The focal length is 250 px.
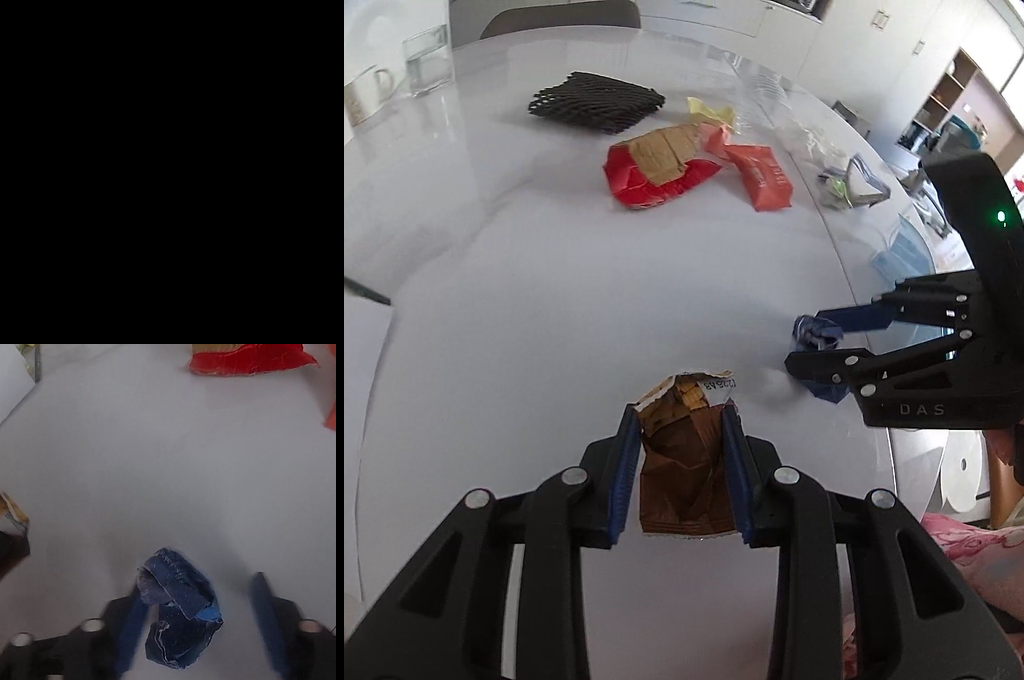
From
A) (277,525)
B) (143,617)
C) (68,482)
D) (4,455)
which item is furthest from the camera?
(4,455)

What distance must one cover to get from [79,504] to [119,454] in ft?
0.141

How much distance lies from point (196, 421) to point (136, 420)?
0.145 ft

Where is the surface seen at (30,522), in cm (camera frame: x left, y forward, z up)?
(10.6, 17.0, -0.7)

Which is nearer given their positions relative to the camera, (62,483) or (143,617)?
(143,617)

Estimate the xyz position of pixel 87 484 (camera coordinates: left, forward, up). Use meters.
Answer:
(0.055, 0.164, 0.018)

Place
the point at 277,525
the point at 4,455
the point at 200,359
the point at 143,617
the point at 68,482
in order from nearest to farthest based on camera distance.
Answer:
the point at 143,617
the point at 277,525
the point at 200,359
the point at 68,482
the point at 4,455

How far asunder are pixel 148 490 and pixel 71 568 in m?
0.070

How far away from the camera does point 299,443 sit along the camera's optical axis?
0.133m

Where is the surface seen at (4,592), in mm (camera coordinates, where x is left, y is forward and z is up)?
(131, 159, -62)

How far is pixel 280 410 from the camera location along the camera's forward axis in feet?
0.471

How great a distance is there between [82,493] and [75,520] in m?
0.019

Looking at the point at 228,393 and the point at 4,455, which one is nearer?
the point at 228,393

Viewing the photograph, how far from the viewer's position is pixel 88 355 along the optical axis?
0.727ft

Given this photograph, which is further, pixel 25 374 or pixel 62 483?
pixel 25 374

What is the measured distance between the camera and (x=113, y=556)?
0.143m

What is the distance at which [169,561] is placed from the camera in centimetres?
11.0

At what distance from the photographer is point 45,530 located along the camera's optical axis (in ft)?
0.535

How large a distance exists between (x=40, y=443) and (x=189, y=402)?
13.2 cm

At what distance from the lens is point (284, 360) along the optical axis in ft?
0.412

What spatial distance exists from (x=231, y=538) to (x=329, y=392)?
0.428ft

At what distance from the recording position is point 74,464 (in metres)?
0.173

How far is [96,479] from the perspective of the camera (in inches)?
6.42
